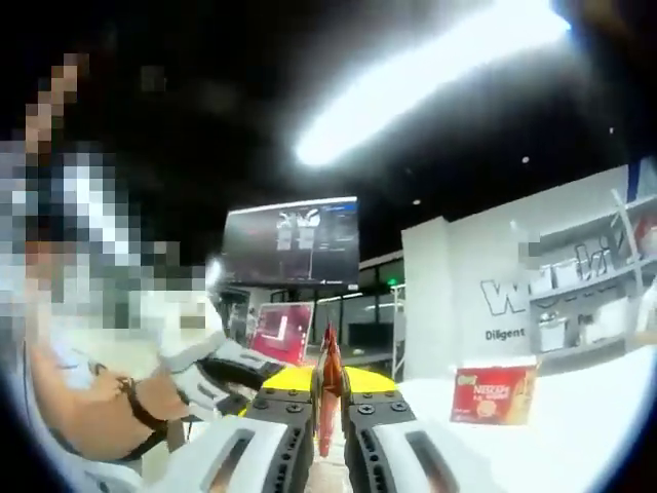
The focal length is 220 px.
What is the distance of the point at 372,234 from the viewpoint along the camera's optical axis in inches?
131.95

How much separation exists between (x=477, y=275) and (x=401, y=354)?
1.408 meters

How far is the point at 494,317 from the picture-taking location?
6.563 ft

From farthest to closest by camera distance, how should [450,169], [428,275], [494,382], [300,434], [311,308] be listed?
[428,275] → [450,169] → [311,308] → [494,382] → [300,434]

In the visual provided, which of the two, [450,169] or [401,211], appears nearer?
[450,169]

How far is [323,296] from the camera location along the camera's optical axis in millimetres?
5129

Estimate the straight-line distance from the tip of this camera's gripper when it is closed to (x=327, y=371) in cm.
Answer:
3.6

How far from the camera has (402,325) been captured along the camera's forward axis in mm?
2553

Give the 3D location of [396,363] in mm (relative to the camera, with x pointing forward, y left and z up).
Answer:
(2413, -823, -1208)

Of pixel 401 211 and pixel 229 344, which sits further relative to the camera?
pixel 401 211

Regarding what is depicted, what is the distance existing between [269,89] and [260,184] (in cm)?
126.5

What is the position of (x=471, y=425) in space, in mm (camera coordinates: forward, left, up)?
(366, -379, -430)

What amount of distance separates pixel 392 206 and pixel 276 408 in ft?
9.542

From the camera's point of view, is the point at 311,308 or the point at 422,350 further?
the point at 422,350

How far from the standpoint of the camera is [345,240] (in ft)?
2.480

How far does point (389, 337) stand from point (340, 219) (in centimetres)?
297.5

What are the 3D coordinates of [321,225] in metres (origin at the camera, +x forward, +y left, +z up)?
(0.793, 0.031, 0.148)

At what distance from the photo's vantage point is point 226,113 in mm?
1485

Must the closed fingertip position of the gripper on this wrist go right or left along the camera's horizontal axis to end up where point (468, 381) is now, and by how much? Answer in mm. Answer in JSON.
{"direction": "right", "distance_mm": 363}

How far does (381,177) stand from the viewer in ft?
7.474

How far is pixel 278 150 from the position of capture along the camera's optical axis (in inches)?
77.50

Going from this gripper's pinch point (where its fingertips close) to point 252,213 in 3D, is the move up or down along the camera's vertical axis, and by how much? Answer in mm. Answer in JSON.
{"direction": "up", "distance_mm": 286}

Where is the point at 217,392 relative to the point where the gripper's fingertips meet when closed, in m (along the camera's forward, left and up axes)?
(0.013, 0.106, -0.051)

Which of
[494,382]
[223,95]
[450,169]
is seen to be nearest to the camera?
[494,382]

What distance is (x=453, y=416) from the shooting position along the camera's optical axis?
1.414ft

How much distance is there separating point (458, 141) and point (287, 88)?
5.415ft

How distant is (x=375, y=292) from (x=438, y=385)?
126.73 inches
